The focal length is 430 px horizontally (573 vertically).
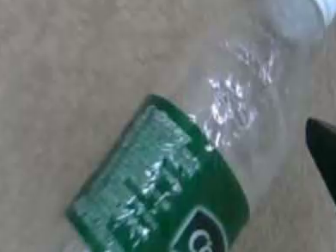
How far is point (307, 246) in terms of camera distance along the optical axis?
8.52 inches

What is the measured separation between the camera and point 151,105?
0.601 feet

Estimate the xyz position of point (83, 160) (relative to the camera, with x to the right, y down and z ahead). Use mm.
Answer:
(-44, 13, 214)

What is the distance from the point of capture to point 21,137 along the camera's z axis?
21.4 cm

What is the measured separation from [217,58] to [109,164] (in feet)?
0.229

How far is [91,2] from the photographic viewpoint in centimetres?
22.8

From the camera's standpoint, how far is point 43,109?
21.7cm

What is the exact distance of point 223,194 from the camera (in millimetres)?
171

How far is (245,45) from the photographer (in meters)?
0.218

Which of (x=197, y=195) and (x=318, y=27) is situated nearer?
(x=197, y=195)

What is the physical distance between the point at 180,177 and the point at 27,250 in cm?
9.1

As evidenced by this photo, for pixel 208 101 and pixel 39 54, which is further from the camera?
pixel 39 54

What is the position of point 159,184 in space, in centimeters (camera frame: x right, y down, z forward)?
(-0.4, 1.6, 16.2)

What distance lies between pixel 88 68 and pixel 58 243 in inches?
2.75

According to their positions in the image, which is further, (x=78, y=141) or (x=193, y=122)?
(x=78, y=141)

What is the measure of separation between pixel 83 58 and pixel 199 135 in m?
0.082

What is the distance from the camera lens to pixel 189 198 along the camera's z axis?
0.537ft

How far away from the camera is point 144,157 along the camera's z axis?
16.8 centimetres

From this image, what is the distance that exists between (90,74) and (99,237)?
0.084m

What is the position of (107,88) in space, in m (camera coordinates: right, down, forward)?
(-0.033, -0.015, 0.221)
